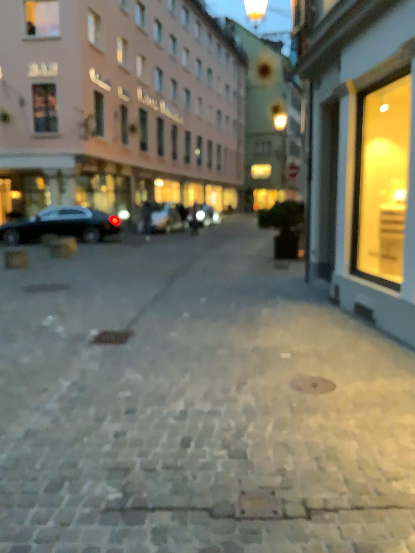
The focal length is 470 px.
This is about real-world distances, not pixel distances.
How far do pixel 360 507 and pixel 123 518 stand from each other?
3.33 ft

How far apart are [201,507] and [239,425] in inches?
31.1

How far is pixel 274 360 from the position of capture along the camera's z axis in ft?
13.0

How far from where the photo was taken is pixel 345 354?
409cm

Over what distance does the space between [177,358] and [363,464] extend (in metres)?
2.07

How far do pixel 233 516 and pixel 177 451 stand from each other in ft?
1.99

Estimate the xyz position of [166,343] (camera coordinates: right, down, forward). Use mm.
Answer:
(-393, 716, 4598)

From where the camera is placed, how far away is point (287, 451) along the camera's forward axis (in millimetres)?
2492

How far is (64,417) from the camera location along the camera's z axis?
300cm

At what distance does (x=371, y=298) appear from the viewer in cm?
498

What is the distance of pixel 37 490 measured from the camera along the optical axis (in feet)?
7.29

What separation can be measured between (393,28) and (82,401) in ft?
14.3

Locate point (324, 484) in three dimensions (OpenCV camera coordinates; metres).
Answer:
(0.55, 1.00, 2.19)

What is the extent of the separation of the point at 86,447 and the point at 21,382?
1256 mm

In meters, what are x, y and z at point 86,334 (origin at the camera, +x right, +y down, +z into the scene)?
(-1.26, 0.67, 4.91)

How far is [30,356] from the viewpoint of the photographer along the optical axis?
4.21 metres

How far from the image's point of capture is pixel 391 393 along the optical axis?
3.22m

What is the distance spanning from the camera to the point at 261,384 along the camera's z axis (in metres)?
3.44
